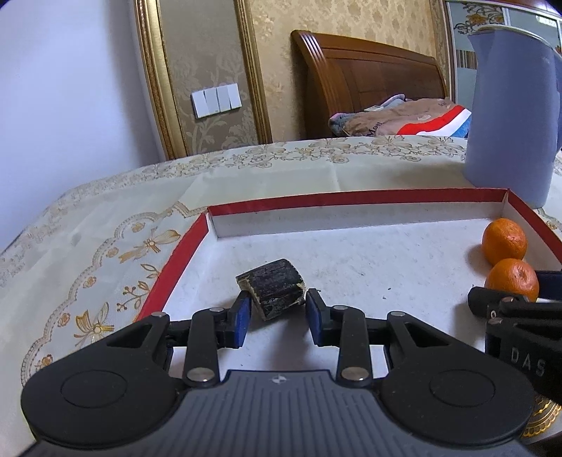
Pixel (74, 229) sits 34.3cm from the camera.
From the viewpoint of this photo, pixel (436, 293) is 16.1cm away.
Between pixel (241, 75) and pixel (328, 56), the distance is 46.3cm.
The photo places pixel (285, 313) at a depth of 17.1cm.
Pixel (241, 75) has a depth from the camera of 82.0cm.
The nearer to the camera, of pixel (164, 232) and pixel (79, 79), is pixel (164, 232).
